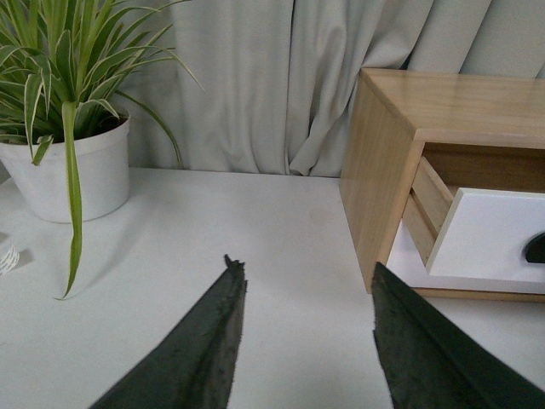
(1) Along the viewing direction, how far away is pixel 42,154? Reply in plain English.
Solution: Pixel 42,154 appears at a camera distance of 36.4 cm.
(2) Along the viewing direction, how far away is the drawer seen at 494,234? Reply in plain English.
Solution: The drawer seen at 494,234 appears at a camera distance of 24.3 cm.
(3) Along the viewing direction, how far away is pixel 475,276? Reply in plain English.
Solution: Pixel 475,276 appears at a camera distance of 26.7 cm.
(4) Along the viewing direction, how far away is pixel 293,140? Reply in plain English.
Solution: Pixel 293,140 appears at a camera distance of 58.9 cm.
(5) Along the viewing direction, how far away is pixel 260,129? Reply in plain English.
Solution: Pixel 260,129 appears at a camera distance of 58.7 cm.
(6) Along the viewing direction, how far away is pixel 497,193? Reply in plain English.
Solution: Pixel 497,193 appears at a camera distance of 22.7 cm.
